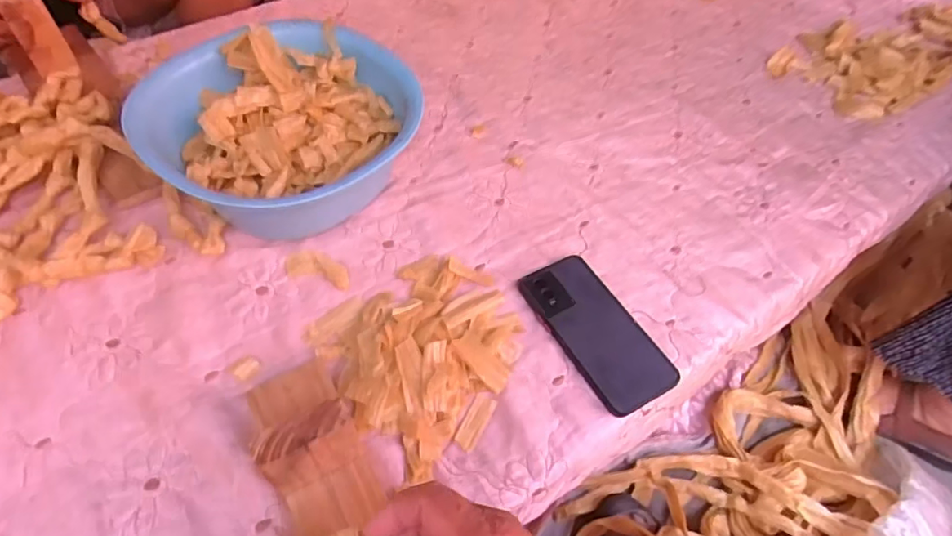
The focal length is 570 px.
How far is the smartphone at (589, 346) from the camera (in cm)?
55.1
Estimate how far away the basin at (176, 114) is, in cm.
61.5
